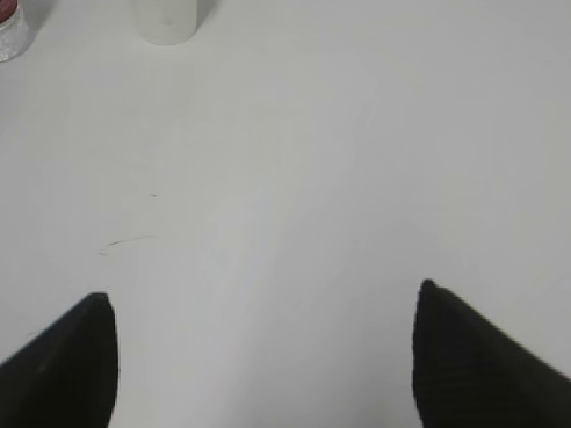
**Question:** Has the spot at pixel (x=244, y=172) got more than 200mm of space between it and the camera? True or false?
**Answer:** True.

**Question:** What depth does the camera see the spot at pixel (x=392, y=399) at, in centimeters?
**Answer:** 33.9cm.

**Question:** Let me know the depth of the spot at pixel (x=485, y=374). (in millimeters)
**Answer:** 90mm.

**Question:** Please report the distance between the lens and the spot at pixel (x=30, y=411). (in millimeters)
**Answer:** 78mm.

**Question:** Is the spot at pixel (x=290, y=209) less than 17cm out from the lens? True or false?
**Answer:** False.

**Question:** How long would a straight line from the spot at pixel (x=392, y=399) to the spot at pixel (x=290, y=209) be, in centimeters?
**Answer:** 14.7cm.

